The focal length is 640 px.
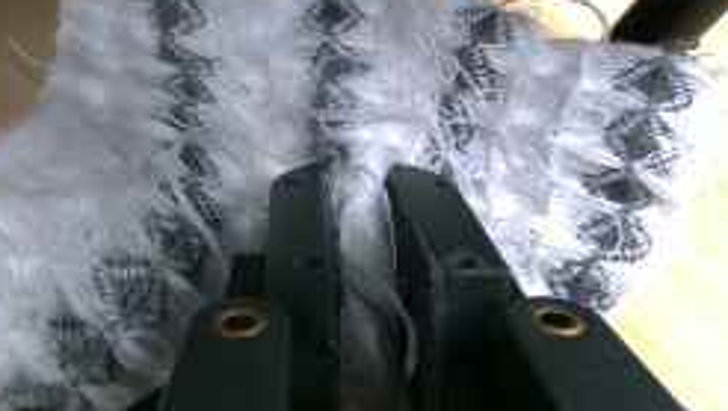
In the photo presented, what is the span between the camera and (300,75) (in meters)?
0.10

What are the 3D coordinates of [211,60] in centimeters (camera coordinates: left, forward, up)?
(2.4, 9.8, 2.3)

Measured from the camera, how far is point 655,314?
6.44 inches

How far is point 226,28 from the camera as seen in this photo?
99mm

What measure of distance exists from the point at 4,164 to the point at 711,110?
109 millimetres

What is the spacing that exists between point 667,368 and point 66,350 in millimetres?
131

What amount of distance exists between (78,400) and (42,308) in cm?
1.3

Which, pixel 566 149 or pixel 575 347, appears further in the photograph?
pixel 566 149

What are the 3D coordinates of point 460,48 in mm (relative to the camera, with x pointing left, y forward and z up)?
(-15, 103, 25)

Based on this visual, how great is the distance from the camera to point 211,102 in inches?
3.82

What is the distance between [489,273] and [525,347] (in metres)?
0.01

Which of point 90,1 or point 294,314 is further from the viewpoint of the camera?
point 90,1

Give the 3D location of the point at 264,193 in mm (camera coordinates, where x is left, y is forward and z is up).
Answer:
(15, 94, 2)

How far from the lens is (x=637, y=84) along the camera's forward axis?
0.10 metres

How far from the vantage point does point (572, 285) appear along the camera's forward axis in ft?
0.33

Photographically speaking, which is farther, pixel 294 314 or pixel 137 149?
pixel 137 149

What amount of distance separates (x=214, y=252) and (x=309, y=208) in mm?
16

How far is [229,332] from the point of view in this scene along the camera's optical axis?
6.7 centimetres

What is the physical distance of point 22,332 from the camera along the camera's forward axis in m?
0.08

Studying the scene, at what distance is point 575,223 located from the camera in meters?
0.10
